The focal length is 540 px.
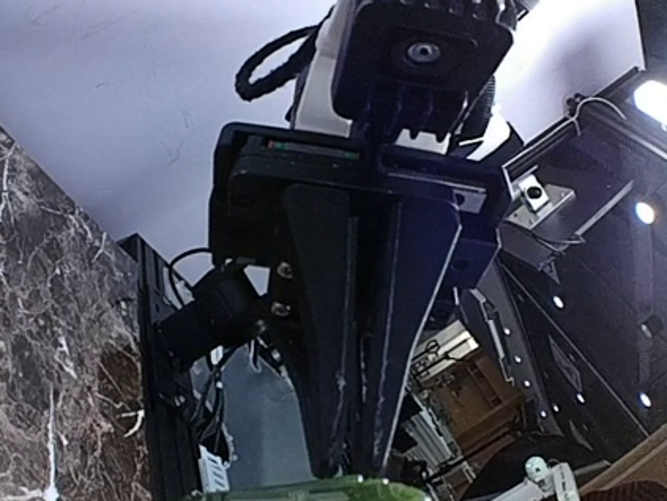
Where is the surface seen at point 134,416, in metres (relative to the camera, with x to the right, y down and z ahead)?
(-0.187, 0.159, 0.474)

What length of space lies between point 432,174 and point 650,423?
529.6 centimetres

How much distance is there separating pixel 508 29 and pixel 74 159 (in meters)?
0.692

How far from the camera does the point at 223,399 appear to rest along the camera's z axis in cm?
65.6

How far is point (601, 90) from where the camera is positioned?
0.873 m

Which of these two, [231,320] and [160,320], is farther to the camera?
[160,320]

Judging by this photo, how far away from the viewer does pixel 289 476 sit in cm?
73.0

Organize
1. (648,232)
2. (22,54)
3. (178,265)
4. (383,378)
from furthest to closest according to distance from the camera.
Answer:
(648,232), (178,265), (22,54), (383,378)

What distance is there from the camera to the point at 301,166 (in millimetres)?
167

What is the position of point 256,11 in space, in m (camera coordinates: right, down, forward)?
(-0.095, -0.308, 0.646)

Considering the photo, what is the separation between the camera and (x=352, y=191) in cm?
16.4

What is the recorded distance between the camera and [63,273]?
50.6 centimetres

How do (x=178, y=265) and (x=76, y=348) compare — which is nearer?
(x=76, y=348)

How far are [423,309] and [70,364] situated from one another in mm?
384

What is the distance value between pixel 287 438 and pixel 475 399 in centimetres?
485.9

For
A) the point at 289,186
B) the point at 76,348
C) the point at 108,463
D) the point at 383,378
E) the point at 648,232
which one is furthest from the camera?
the point at 648,232

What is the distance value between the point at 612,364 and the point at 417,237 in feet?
17.769

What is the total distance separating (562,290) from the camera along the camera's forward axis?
16.992ft

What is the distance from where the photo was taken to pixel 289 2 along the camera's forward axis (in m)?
0.651

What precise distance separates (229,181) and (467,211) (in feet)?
0.279

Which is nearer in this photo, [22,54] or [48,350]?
[48,350]

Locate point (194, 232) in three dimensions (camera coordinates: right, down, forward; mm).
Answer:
(-210, -28, 803)

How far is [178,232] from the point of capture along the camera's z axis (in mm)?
793
